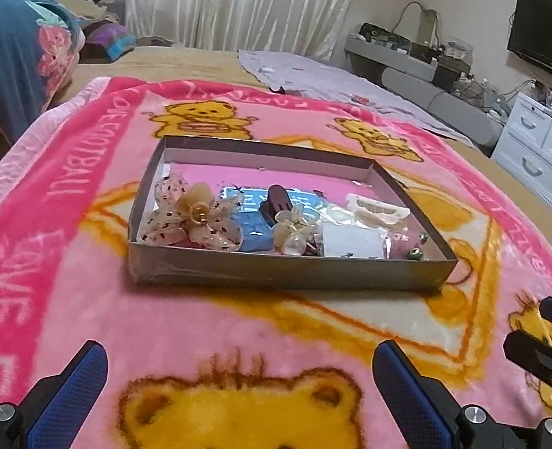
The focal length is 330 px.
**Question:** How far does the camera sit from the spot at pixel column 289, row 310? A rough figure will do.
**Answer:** 0.25 metres

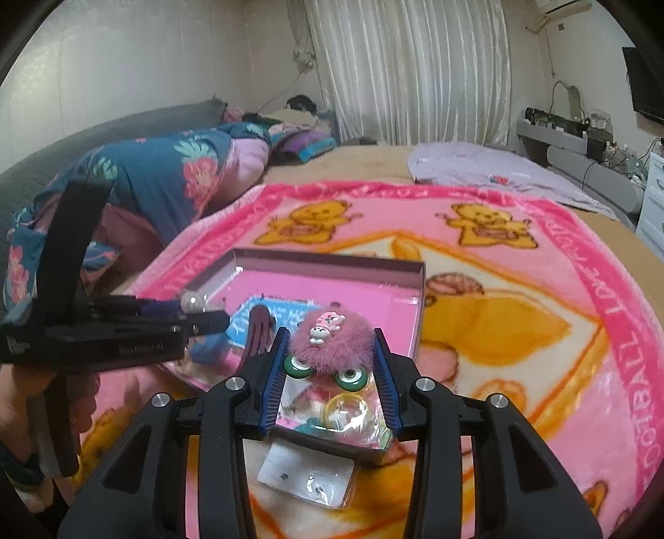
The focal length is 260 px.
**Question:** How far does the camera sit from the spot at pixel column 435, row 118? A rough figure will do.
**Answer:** 2.05 metres

